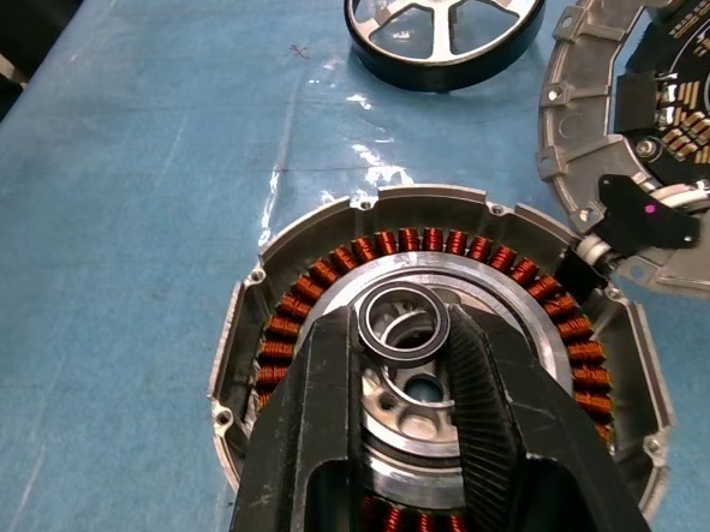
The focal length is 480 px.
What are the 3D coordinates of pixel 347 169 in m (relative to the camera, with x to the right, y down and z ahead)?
(-0.003, -0.035, 0.177)

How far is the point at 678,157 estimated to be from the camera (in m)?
0.10

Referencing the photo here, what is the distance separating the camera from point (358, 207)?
0.406 ft

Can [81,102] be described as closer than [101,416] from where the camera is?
No

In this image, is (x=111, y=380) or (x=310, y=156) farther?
(x=310, y=156)

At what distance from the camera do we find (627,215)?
0.345 feet

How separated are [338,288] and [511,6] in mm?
149

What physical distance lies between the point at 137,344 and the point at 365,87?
5.36 inches

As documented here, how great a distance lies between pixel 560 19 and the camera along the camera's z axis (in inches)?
4.52

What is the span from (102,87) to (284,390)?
199 mm

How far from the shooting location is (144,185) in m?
0.18

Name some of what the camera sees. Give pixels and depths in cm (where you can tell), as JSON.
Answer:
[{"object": "small dark ring", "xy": [403, 323]}, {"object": "motor housing", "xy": [437, 382], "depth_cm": 9.8}]

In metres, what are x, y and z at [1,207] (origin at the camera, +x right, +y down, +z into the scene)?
(-0.134, -0.022, 0.176)

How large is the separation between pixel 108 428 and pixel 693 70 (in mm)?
168

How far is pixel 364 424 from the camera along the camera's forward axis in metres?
0.09

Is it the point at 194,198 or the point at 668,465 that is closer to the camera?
the point at 668,465

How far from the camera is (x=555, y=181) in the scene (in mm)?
117

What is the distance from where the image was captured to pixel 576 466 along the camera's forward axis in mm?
57
